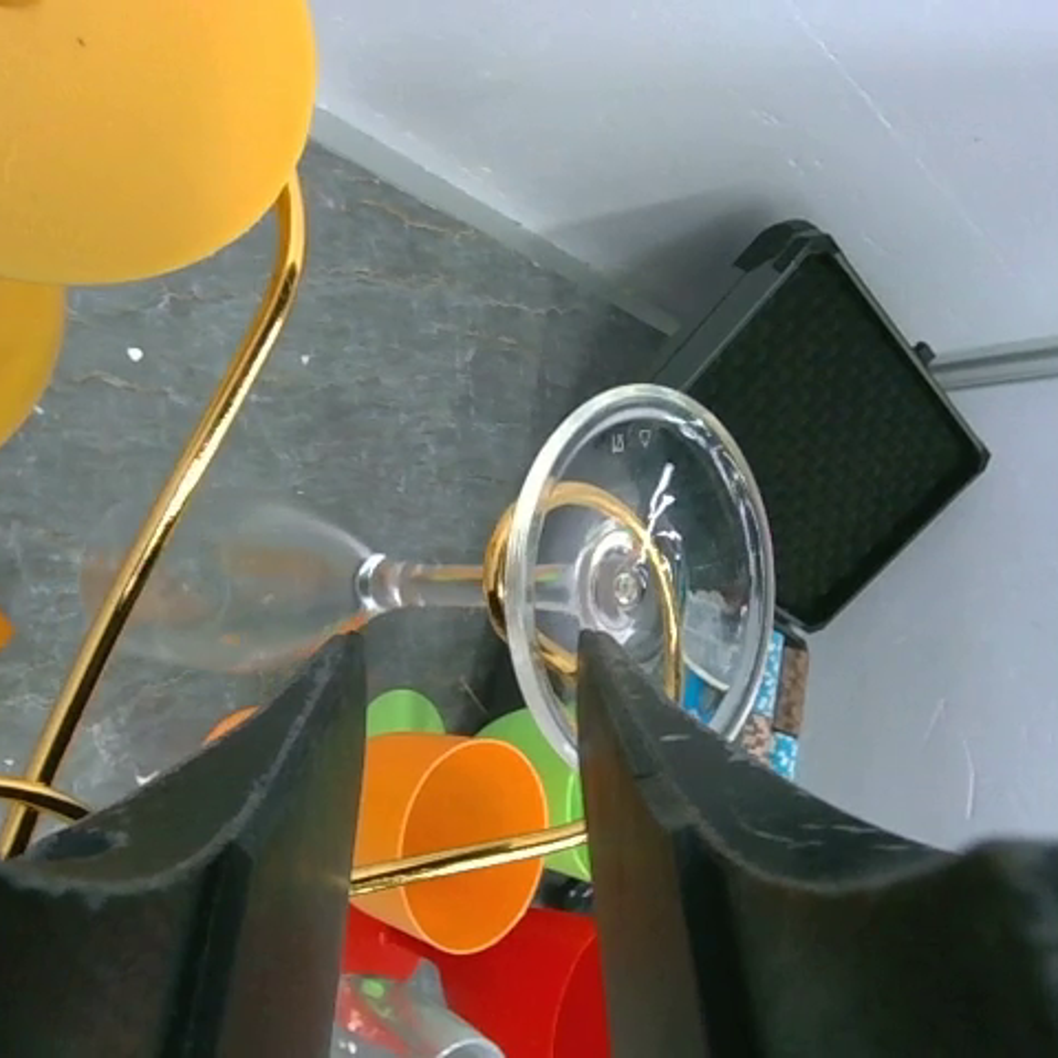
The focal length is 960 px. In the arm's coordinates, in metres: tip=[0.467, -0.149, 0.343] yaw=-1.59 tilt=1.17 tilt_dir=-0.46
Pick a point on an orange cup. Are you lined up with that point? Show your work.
Orange cup: at (483, 792)
Where the gripper would land if it went straight down: (476, 651)
Offset right in the image ≈ 0.194 m
Offset up in the image ≈ -0.068 m
Image right, in the arm's axes = (cos(yaw), sin(yaw)) = (cos(-1.59), sin(-1.59)) = (-0.019, -1.000)
Image up, in the arm's axes = (-sin(yaw), cos(yaw)) = (1.000, -0.019)
Move = offset right * image right + offset up * image up = 0.194 * (-0.019, -1.000) + (-0.068) * (1.000, -0.019) = (-0.072, -0.193) m
New position = tip + move = (0.467, -0.149) + (-0.072, -0.193) = (0.395, -0.342) m
Distance to move = sqrt((-0.072)^2 + (-0.193)^2) = 0.206 m
Lined up (within 0.02 m)? 0.206 >= 0.02, so no
